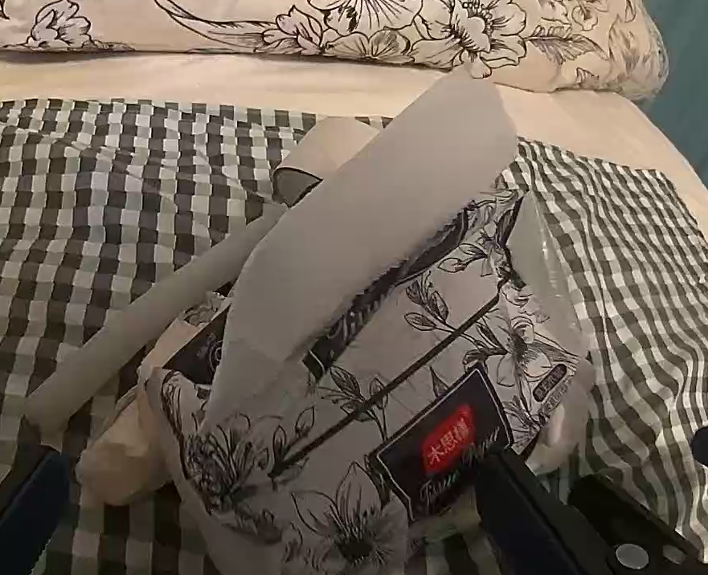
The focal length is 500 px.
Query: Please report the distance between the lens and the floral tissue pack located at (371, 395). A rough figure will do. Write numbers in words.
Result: eleven centimetres
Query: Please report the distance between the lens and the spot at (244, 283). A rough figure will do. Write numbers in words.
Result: eight centimetres
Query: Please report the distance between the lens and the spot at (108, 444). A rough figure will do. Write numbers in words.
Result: fourteen centimetres
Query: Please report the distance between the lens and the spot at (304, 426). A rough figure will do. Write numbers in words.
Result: ten centimetres
